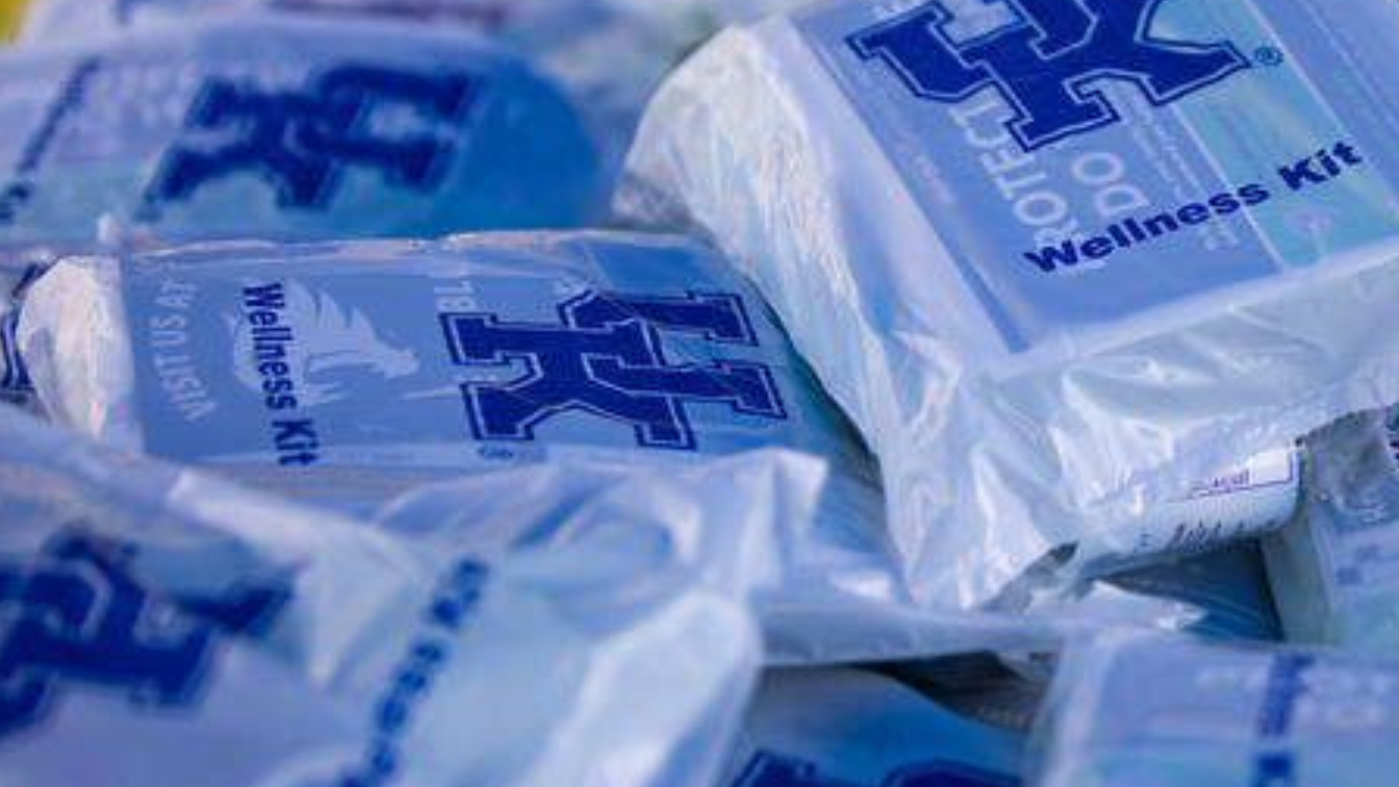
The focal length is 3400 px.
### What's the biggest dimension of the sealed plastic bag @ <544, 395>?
Approx. 24.0 cm.

